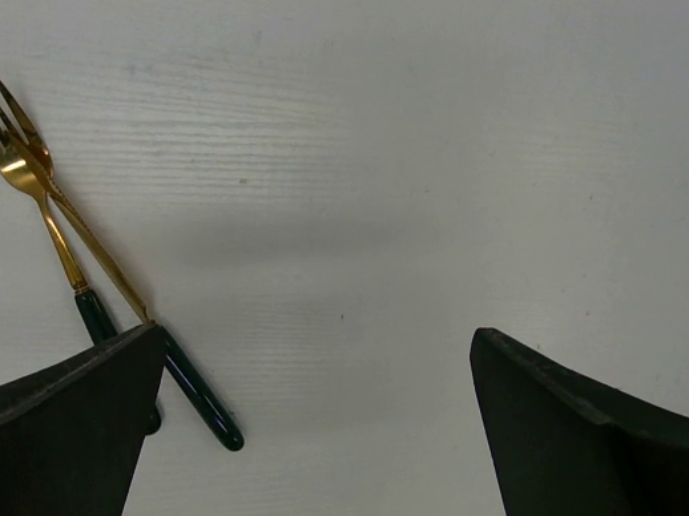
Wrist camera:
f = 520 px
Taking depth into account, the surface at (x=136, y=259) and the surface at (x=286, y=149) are 9.5 cm apart.
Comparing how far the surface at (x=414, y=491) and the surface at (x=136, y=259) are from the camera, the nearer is the surface at (x=136, y=259).
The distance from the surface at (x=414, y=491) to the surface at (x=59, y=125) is 28.3 cm.
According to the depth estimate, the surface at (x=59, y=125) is 24.7 cm from the camera.
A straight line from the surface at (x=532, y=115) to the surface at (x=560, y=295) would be 11.0 cm long.
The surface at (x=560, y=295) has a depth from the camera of 32.0 cm.
